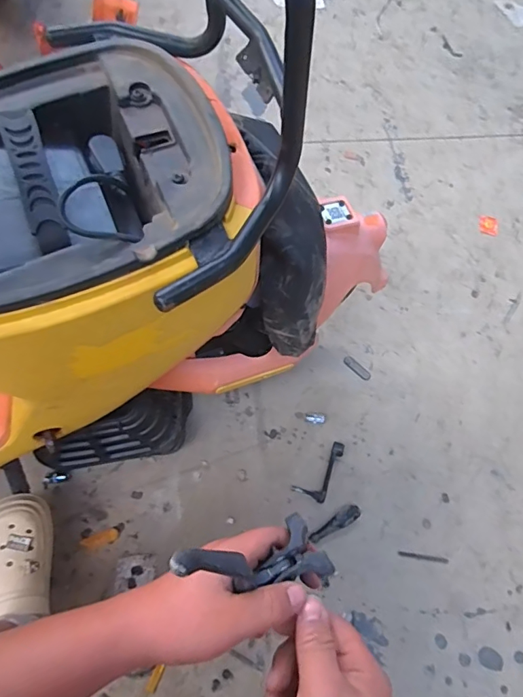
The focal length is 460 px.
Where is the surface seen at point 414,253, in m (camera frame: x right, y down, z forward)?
(0.405, -0.251, 1.229)

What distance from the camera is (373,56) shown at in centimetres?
165.1

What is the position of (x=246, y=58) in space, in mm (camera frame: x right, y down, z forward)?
(-14, -273, 436)

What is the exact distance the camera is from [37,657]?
0.291 m

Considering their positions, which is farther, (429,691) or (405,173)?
(405,173)

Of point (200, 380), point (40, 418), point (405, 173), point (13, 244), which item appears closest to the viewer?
point (13, 244)

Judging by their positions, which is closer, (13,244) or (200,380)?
(13,244)

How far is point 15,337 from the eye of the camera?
398mm

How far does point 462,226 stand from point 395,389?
56.4cm

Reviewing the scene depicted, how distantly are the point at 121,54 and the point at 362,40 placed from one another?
1567 mm

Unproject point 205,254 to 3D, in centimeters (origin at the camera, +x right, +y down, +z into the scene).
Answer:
(-4.9, -8.2, 40.3)

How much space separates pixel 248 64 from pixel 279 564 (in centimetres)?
43.9

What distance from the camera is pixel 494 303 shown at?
116.9 cm

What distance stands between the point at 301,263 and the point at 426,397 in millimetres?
633

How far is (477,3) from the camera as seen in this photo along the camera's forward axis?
188.6 centimetres

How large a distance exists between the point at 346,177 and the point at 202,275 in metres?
1.093

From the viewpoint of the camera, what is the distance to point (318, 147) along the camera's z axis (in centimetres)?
136.8

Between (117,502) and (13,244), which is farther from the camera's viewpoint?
(117,502)

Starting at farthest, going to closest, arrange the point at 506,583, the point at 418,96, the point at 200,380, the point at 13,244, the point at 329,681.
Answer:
the point at 418,96
the point at 506,583
the point at 200,380
the point at 13,244
the point at 329,681

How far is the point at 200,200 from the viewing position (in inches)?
16.09

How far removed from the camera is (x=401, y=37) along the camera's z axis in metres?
1.719

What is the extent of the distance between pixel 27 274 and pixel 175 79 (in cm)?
24.0

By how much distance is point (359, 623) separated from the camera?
2.662ft
